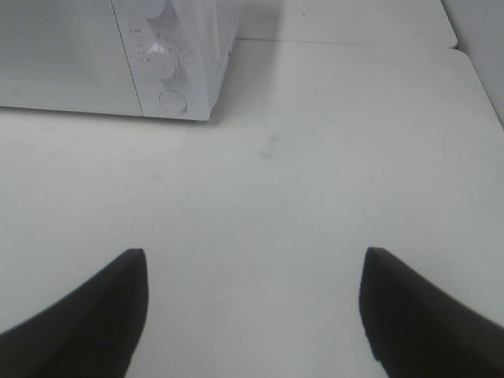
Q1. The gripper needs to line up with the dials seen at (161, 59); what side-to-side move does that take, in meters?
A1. My estimate is 0.096m to the left.

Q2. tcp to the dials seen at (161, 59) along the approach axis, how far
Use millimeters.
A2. About 369mm, forward only.

